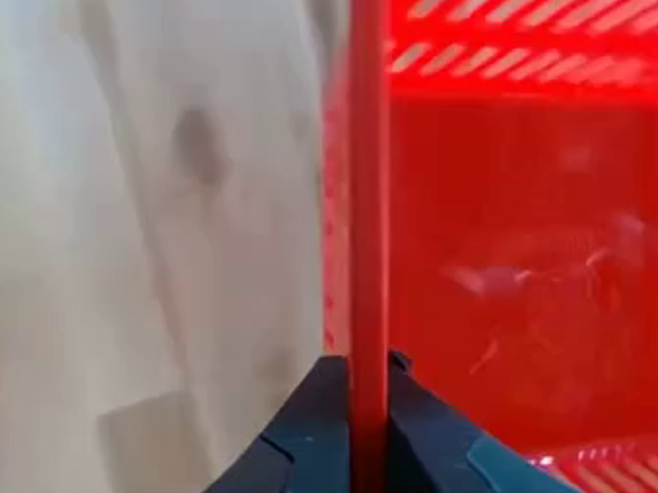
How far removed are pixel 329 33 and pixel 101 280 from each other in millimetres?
151

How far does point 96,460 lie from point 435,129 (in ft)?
0.618

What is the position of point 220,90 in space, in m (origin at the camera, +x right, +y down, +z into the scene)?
(-0.047, -0.067, 0.274)

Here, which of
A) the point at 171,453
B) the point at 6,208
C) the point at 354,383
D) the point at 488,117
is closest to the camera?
the point at 354,383

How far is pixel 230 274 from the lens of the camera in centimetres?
27.6

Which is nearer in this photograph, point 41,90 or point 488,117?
point 488,117

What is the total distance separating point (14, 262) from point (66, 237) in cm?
2.2

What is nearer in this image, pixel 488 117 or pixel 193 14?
pixel 488 117

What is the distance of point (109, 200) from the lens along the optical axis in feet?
0.832

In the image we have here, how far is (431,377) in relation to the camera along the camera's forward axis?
0.193 meters

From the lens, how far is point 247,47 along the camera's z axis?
27.9 cm

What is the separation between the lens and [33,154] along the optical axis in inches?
9.49

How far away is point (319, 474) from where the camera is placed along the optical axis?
64mm

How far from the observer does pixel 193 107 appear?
26.8 cm

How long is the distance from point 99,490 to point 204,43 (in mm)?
193

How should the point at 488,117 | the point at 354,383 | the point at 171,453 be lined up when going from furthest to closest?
the point at 171,453
the point at 488,117
the point at 354,383

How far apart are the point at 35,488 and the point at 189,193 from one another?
0.136 meters

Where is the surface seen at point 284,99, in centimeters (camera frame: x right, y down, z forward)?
(-2.1, -6.6, 28.7)

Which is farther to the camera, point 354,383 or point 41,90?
point 41,90

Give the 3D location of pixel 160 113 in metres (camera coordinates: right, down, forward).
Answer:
(-0.071, -0.055, 0.262)

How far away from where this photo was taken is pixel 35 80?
9.49 inches

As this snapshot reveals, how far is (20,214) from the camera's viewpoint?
0.239 m

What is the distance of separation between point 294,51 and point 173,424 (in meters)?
0.174
